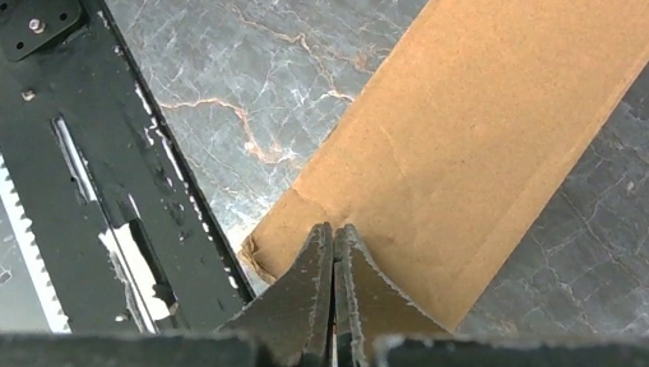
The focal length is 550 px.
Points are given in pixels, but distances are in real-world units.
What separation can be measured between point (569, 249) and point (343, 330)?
26.9cm

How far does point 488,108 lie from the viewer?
0.154 meters

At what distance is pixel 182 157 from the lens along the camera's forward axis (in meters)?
0.382

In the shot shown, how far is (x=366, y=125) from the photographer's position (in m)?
0.159

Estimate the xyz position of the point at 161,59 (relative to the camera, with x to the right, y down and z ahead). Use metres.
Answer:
(-0.117, -0.090, 0.398)

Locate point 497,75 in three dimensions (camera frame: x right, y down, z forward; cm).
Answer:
(5.0, -3.1, 15.6)

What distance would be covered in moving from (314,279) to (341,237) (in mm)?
30

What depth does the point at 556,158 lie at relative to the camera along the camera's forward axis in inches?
5.91

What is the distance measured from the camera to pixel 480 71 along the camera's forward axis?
0.157 metres

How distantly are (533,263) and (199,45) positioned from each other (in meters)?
0.266

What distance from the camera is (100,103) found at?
0.400m

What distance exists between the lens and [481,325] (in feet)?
1.035

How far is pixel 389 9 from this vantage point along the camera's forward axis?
366 mm

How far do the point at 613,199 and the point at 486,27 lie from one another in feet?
0.662

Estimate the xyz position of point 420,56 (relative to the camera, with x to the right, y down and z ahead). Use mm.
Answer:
(28, -37, 161)

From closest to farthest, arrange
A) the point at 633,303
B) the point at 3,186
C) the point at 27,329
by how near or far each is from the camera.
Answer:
the point at 633,303
the point at 27,329
the point at 3,186

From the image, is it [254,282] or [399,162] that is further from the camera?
[254,282]

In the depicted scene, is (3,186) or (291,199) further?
(3,186)

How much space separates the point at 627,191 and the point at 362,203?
0.226m

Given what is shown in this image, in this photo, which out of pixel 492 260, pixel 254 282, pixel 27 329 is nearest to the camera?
pixel 492 260

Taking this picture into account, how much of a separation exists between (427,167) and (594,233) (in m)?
0.203

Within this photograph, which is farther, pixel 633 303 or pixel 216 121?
pixel 216 121

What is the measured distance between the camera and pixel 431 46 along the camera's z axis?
16.1 cm
